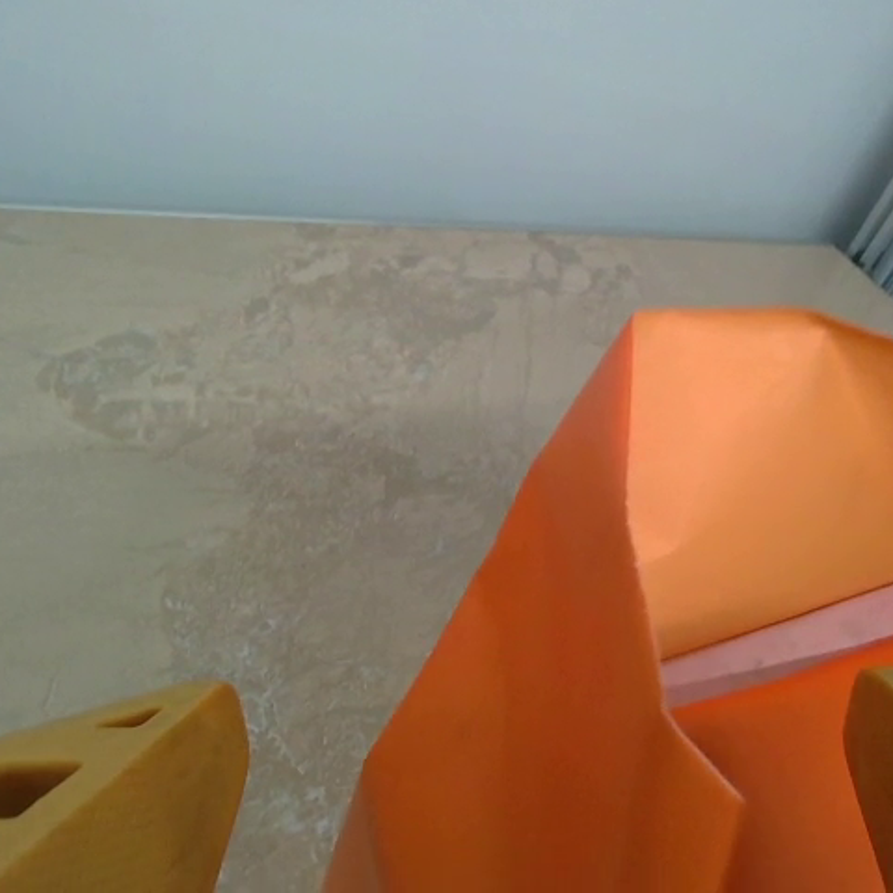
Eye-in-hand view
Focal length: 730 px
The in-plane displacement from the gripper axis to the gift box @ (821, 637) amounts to 57 millimetres right and 28 millimetres down.
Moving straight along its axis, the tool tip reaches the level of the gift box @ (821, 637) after 46 millimetres.
